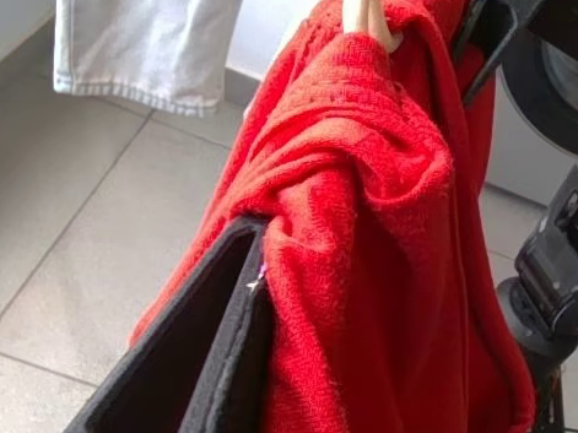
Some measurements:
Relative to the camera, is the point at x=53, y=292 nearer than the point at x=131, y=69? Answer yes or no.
No
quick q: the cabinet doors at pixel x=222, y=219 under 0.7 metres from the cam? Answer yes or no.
Not in frame
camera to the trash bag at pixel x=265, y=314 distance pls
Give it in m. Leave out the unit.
Not in frame
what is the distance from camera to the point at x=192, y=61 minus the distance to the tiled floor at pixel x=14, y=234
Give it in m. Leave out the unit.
-0.38
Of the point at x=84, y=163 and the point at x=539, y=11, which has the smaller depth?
point at x=539, y=11
